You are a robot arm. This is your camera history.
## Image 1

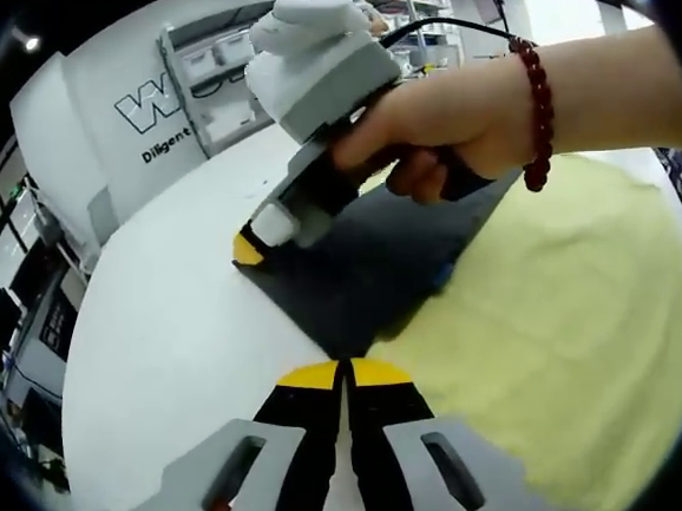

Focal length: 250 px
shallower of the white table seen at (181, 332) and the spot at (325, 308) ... The spot at (325, 308)
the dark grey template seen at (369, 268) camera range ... 15.8 cm
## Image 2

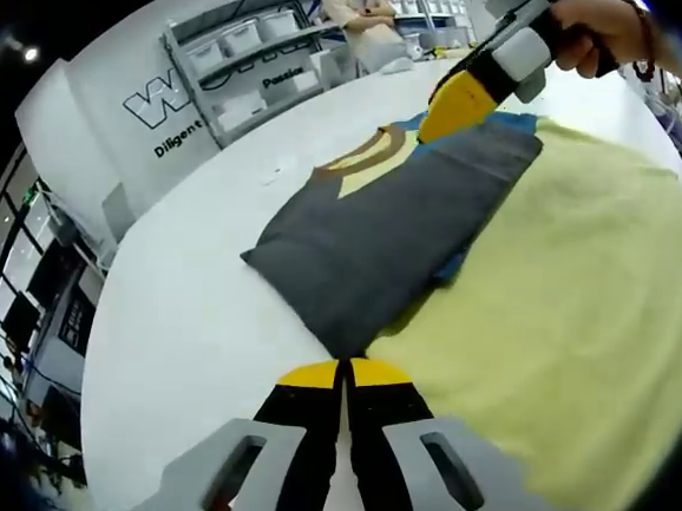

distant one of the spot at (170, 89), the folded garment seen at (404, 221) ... The spot at (170, 89)
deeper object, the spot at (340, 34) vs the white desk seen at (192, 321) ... The spot at (340, 34)
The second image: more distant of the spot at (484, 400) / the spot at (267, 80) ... The spot at (267, 80)
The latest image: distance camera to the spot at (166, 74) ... 143.8 cm
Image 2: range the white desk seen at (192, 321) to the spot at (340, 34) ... 324.0 cm
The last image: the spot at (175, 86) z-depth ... 155.2 cm
